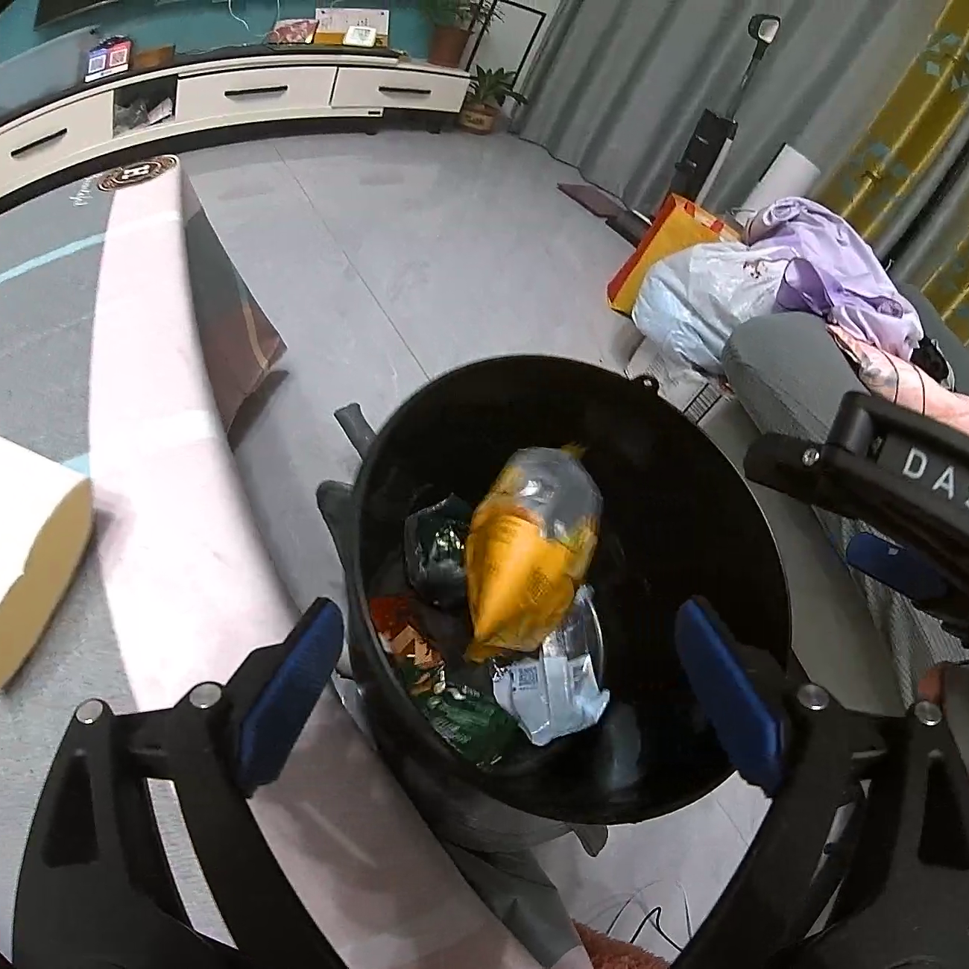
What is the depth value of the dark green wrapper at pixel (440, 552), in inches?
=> 11.1 in
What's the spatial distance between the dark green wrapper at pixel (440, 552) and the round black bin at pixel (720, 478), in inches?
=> 6.9 in
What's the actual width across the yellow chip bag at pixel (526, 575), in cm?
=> 7.2 cm
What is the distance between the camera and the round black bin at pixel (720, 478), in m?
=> 0.249 m
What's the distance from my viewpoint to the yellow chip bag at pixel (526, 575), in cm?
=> 22.3 cm
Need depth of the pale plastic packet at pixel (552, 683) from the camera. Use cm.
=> 27.8 cm
